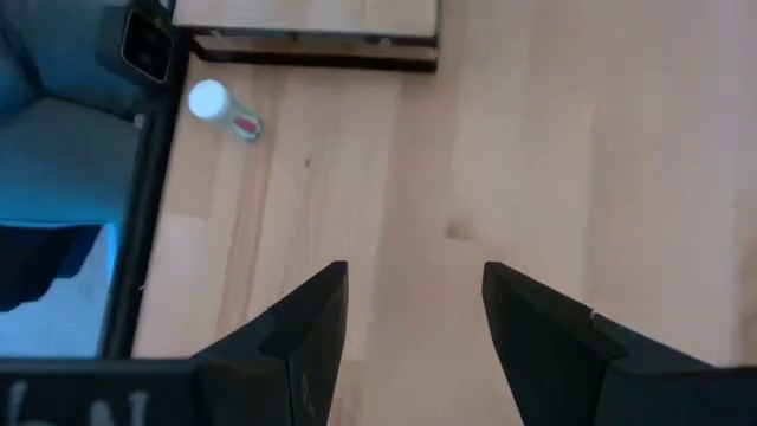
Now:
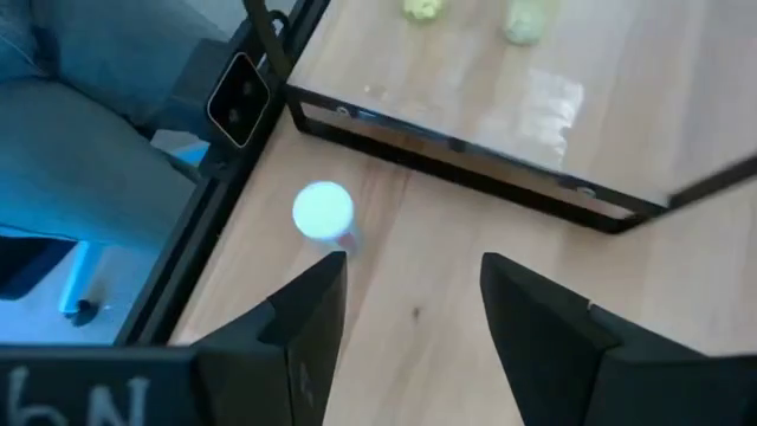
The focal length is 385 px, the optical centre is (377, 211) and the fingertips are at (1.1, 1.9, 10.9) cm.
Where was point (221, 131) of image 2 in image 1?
[140, 72]
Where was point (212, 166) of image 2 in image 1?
[146, 102]
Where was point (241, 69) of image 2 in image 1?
[139, 23]
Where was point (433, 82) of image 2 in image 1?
out of view
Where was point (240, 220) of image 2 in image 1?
[177, 147]
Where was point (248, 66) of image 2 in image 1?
[147, 22]
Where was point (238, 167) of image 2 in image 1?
[166, 100]
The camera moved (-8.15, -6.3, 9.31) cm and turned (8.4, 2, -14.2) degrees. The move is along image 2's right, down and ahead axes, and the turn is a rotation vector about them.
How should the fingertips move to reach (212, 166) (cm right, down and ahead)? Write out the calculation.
Match in image 1: (146, 102)
Lens distortion: small
Without the rotation = (146, 102) rotated by (-8.4, -2, 14.2) degrees = (164, 106)
Shift in y = 106 - 166 = -60 px
Pixels from centre = 106 - 211 = -105 px
Depth = (focal length · move down - pixels from centre · move ahead) / shift = (385 · (-6.3) - (-105) · 9.31) / (-60) = (-2425.5 - (-977.55)) / (-60) = -1447.95 / (-60) = 24.1 cm
Right of the camera = (x - centre x) · depth / focal length = (212 - 377) · 24.1 / 385 = -10.3 cm
Down from the camera = (y - centre y) · depth / focal length = (166 - 211) · 24.1 / 385 = -2.8 cm
From the fingertips = (right, down, depth) - fingertips = (-10.3, -2.8, 24.1) - (1.1, 1.9, 10.9) = (-11.4, -4.7, 13.2) cm
Between the fingers? no
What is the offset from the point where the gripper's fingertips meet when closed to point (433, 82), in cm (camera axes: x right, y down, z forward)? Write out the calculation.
Match in image 1: out of view, so can't triangulate
Depth ≈ 20.2 cm
Right of the camera = (x - centre x) · depth / focal length = (433 - 377) · 20.2 / 385 = 2.9 cm
Down from the camera = (y - centre y) · depth / focal length = (82 - 211) · 20.2 / 385 = -6.8 cm
From the fingertips = (right, down, depth) - fingertips = (2.9, -6.8, 20.2) - (1.1, 1.9, 10.9) = (1.8, -8.7, 9.3) cm
Between the fingers? no
